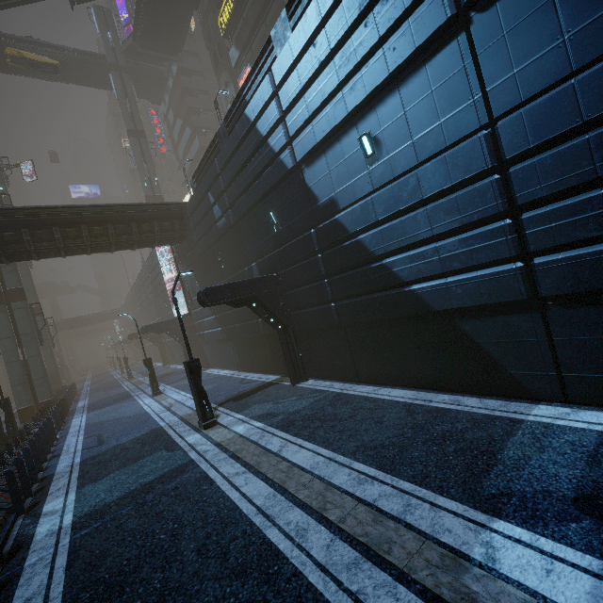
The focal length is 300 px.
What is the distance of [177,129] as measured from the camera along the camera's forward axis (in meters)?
49.4

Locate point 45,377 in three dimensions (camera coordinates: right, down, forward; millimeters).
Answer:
(-19965, 5920, 23531)

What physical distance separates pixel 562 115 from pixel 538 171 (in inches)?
35.0

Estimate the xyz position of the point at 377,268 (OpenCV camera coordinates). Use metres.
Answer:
(2.28, -0.98, 9.06)

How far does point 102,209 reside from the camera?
1856cm

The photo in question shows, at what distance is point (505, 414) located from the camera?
21.4 feet

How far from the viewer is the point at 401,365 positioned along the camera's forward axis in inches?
370

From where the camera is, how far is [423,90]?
23.3 feet

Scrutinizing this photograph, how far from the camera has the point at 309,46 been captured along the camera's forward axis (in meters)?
9.41

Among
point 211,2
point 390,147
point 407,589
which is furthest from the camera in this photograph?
point 211,2

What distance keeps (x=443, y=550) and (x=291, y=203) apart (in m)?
11.0

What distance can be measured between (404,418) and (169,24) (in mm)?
47866

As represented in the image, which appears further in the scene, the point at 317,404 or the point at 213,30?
the point at 213,30

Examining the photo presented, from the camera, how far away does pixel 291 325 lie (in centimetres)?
1325

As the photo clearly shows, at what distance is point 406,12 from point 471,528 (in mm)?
10032

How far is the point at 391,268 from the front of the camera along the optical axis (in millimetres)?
8656

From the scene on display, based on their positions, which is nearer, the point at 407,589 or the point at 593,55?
the point at 407,589

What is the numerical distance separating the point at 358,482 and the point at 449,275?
522 cm

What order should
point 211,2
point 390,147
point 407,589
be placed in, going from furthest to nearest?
1. point 211,2
2. point 390,147
3. point 407,589

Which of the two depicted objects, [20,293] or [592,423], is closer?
[592,423]

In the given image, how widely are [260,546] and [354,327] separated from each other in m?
7.12

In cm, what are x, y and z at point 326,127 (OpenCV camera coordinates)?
(78, -542, 941)

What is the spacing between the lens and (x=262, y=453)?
25.2 ft
